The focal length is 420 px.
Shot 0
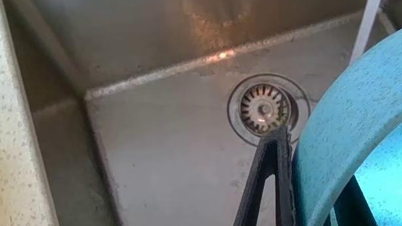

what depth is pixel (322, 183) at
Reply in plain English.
It's about 93 millimeters away.
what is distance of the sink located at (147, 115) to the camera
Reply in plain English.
Depth: 600 millimeters.
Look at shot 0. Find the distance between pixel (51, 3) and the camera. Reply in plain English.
Around 474 millimeters.
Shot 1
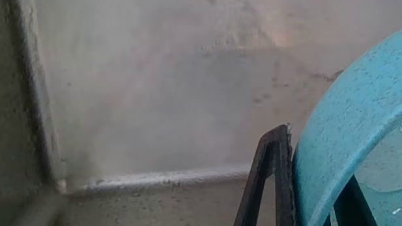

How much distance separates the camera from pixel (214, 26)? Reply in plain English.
I'd say 391 millimeters.
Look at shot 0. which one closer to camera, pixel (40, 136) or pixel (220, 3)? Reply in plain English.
It's pixel (40, 136).
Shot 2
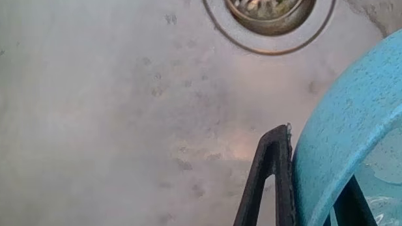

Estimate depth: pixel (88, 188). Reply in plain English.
Somewhere near 346 millimeters.
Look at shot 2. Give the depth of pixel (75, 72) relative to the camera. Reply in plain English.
Roughly 343 millimeters.
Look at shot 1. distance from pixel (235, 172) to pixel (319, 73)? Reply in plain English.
About 124 millimeters.
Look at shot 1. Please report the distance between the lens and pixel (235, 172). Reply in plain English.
408 millimeters or so.
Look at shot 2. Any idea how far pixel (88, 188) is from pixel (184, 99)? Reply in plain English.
About 104 millimeters, straight-line.
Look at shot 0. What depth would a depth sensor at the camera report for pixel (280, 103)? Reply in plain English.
About 600 millimeters from the camera.
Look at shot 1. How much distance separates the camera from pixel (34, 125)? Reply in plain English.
Roughly 395 millimeters from the viewpoint.
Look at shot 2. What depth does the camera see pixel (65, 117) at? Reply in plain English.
343 millimeters.
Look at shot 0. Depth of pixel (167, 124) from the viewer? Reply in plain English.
It's roughly 593 millimeters from the lens.
